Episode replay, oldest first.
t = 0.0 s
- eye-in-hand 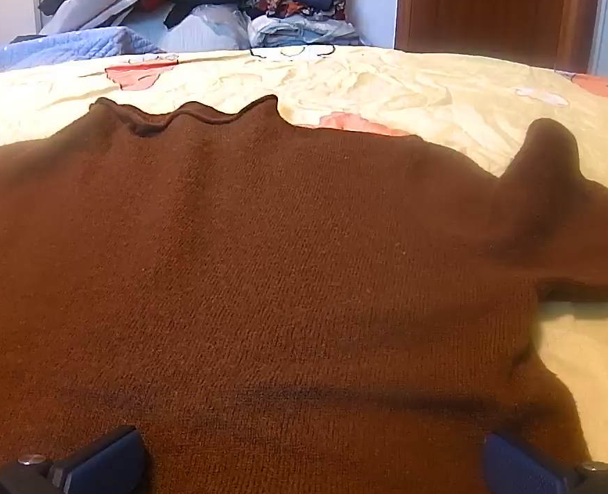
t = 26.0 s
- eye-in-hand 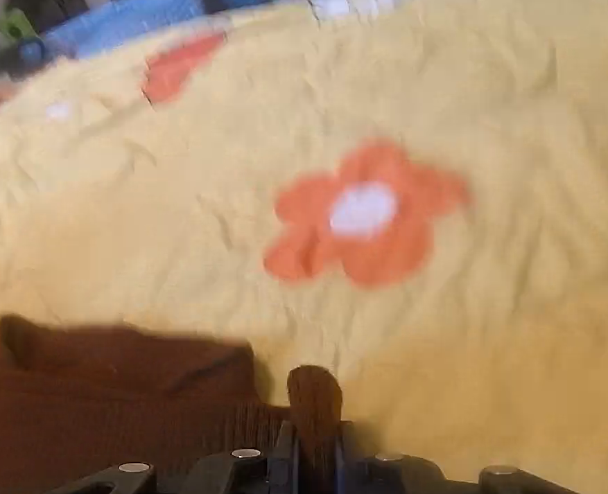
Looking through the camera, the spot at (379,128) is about twenty-eight centimetres away.
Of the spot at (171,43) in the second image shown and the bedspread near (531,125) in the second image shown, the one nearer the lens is the bedspread near (531,125) in the second image shown.
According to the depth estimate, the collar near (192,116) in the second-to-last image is thirty-seven centimetres from the camera.
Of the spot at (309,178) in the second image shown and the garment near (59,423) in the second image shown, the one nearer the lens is the garment near (59,423) in the second image shown.
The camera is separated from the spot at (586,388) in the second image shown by fourteen centimetres.
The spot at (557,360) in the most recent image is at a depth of sixteen centimetres.
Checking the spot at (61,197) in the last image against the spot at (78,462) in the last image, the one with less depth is the spot at (78,462) in the last image.
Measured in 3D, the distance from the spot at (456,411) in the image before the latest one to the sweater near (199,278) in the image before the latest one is eleven centimetres.
